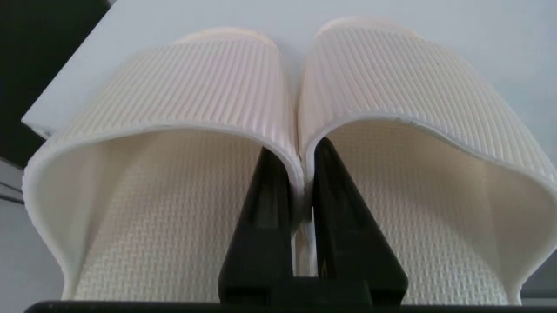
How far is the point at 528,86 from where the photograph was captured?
0.265m

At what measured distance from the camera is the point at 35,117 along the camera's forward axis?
0.257m

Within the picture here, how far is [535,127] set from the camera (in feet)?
0.811
